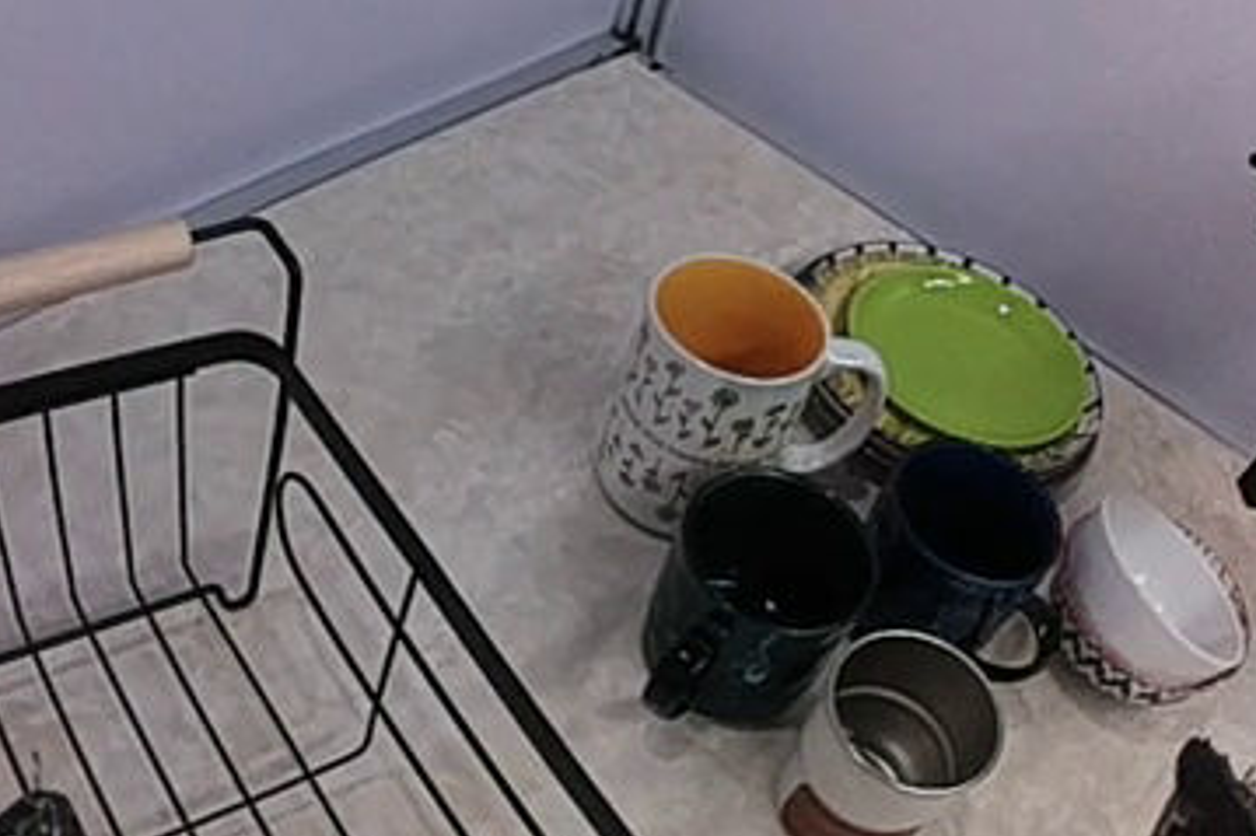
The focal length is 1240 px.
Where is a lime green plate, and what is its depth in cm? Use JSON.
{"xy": [988, 369], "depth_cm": 70.9}
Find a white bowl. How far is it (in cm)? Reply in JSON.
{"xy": [1156, 606], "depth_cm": 53.9}
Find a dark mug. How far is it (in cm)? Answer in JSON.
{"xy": [767, 571], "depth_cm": 54.6}
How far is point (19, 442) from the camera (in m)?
0.551
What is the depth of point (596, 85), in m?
0.926
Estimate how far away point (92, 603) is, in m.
0.497
